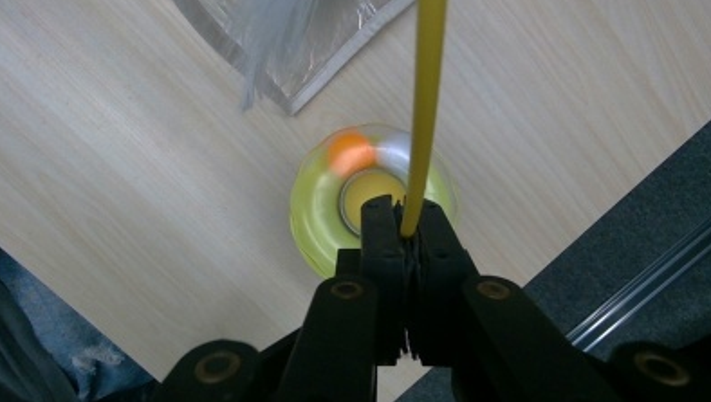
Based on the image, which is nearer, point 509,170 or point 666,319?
point 509,170

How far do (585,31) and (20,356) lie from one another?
1.767 ft

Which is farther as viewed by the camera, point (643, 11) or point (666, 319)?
point (666, 319)

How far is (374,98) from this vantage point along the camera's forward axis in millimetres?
311

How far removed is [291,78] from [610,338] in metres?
1.211

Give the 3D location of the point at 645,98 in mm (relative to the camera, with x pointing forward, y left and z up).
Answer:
(327, -247, 88)

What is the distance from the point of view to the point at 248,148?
0.310 metres

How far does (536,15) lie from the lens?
311 millimetres

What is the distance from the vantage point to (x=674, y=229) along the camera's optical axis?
1.053 meters

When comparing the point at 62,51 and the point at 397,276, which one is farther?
the point at 62,51

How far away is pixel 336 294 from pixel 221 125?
0.265 meters

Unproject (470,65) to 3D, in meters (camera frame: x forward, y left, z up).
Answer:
(0.313, -0.092, 0.109)

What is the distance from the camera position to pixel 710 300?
1.087 meters

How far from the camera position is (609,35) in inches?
12.49

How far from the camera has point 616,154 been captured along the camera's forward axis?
333 mm

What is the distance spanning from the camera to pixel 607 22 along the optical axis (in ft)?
1.036

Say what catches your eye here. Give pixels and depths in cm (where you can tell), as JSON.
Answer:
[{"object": "orange ball", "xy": [349, 152]}, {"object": "round yellow-green disc", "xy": [316, 211]}, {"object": "grey feather", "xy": [269, 33], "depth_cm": 29.2}, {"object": "thin yellow wire", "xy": [424, 103]}]

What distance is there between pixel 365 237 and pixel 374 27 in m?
0.243
